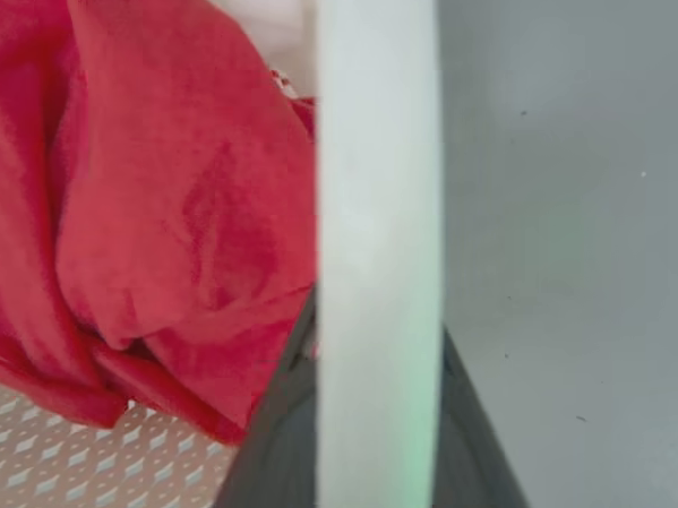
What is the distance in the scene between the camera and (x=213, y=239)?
19.1 cm

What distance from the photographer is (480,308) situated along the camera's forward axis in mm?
241

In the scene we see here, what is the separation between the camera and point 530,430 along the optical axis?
0.782 feet

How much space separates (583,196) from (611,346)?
0.211ft

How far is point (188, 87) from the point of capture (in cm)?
18.8

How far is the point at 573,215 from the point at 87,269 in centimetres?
19.3

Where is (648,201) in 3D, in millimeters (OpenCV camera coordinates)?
(128, -22, 227)

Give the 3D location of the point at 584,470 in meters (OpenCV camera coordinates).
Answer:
(0.105, 0.093, 0.236)

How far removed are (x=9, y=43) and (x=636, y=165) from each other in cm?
24.6

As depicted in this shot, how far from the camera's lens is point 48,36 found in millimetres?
205

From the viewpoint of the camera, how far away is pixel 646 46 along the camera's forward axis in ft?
0.716

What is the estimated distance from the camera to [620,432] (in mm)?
232

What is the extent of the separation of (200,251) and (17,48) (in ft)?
0.337

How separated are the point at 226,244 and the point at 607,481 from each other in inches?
7.41

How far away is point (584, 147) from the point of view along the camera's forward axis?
0.755ft

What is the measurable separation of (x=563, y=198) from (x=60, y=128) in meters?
0.201

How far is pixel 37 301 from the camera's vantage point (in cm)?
21.1

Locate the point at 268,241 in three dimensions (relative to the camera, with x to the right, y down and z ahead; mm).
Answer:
(-24, -4, 189)
